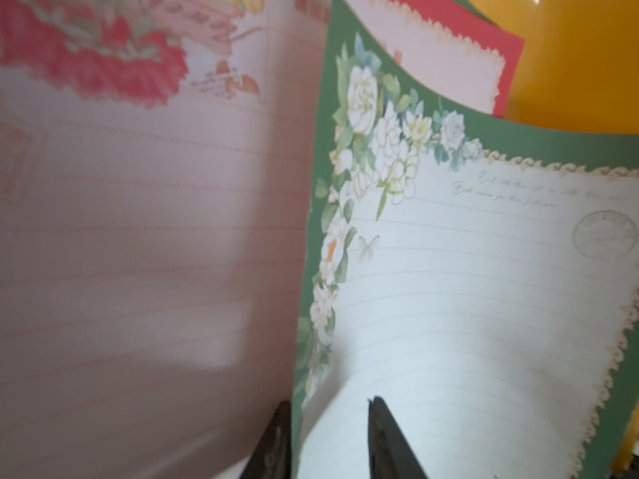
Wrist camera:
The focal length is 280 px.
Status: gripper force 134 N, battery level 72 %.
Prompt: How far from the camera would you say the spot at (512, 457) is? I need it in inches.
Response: 4.8 inches, roughly.

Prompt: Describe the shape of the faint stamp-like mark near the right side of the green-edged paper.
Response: The faint stamp-like mark is oval.

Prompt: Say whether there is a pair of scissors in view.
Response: No, there is no pair of scissors in view.

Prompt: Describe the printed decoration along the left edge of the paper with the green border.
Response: It is decorated with white and cream flowers and green leaves.

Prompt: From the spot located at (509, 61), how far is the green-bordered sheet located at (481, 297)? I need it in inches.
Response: Somewhere around 3.6 inches.

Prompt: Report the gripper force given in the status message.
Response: The gripper force is 134 N.

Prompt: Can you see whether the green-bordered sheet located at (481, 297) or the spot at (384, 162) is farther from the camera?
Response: The more distant is the green-bordered sheet located at (481, 297).

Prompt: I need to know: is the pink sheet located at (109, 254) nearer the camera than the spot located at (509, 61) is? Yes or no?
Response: Yes

